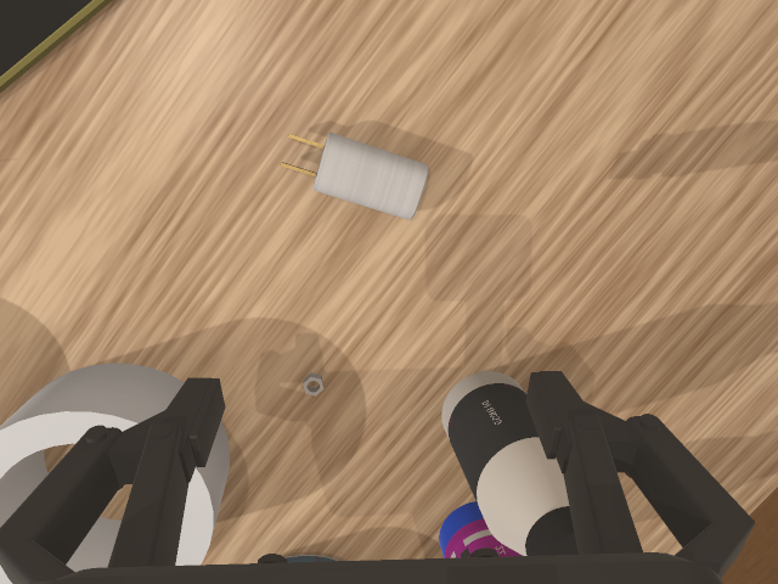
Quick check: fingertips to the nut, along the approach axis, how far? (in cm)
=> 9.7 cm
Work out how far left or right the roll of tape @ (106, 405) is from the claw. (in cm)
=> 11.2 cm left
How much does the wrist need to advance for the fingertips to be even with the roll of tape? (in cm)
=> 5.6 cm
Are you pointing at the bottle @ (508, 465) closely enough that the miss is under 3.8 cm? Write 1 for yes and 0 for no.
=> 0
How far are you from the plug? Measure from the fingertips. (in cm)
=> 11.5 cm
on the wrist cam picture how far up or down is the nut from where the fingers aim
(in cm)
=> 8.3 cm down
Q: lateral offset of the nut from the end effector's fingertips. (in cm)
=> 3.1 cm left
